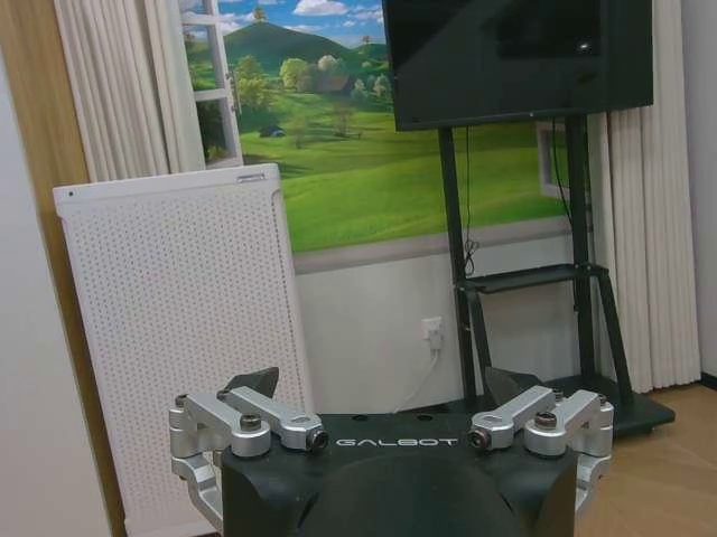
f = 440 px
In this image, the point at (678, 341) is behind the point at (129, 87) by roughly 0.39 m.
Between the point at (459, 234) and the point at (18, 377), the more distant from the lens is the point at (459, 234).
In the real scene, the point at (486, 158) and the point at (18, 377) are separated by 1.67 m, point to point.
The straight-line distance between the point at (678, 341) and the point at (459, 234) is 1.03 m.
